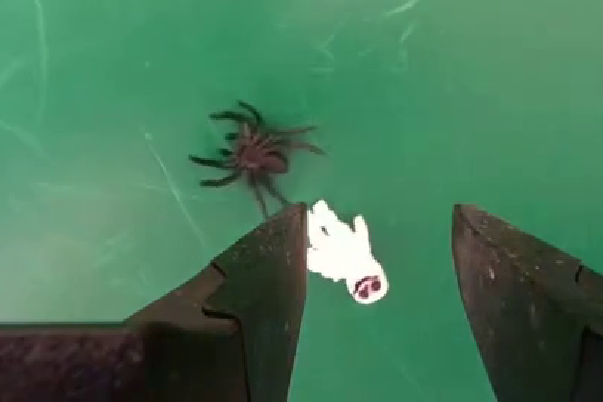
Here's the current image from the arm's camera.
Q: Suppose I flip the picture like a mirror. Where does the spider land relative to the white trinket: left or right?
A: right
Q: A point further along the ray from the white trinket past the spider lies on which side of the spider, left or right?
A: left
